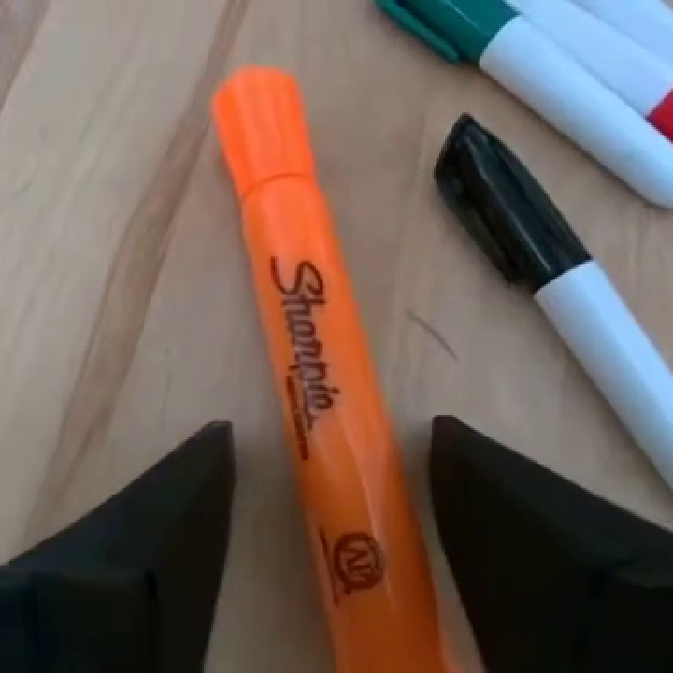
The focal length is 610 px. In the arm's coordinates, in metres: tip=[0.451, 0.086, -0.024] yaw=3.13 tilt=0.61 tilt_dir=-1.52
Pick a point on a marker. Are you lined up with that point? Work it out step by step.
Marker: at (494, 195)
Where the gripper would land if lowered straight down: (324, 442)
Error right in the image: about 0.023 m
Error up in the image: about 0.032 m
Image right, in the arm's axes = (cos(yaw), sin(yaw)) = (cos(3.13), sin(3.13)) = (-1.000, 0.012)
Image up, in the arm's axes = (-sin(yaw), cos(yaw)) = (-0.012, -1.000)
Move = error right * image right + error up * image up = 0.023 * (-1.000, 0.012) + 0.032 * (-0.012, -1.000) = (-0.023, -0.032) m
Target = tip + move = (0.451, 0.086) + (-0.023, -0.032) = (0.428, 0.054) m
Length of the move = sqrt((-0.023)^2 + (-0.032)^2) = 0.039 m
Lined up (within 0.02 m)? 0.039 >= 0.02, so no
